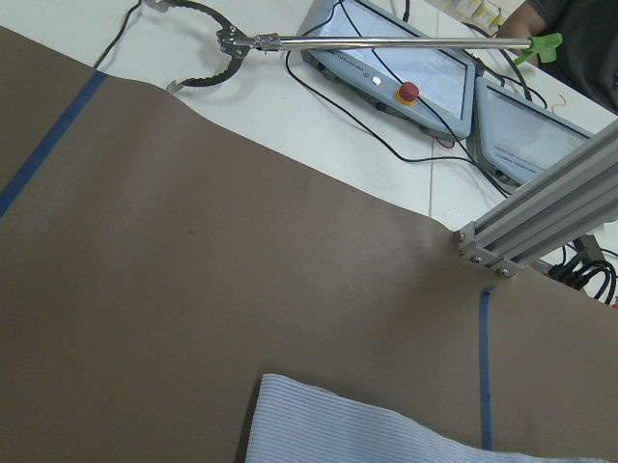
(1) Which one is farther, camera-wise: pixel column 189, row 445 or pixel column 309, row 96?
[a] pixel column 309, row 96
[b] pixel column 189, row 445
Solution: [a]
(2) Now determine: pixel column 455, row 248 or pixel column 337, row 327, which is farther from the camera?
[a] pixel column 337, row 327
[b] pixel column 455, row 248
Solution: [b]
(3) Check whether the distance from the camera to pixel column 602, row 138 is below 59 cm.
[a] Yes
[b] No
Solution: [a]
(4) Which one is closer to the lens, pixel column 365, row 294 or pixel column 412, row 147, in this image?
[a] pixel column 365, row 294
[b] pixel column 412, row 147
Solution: [a]
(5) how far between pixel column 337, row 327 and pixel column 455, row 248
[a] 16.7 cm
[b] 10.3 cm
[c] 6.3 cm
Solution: [a]
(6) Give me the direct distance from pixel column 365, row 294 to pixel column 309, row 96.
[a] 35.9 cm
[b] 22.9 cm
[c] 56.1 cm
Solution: [a]
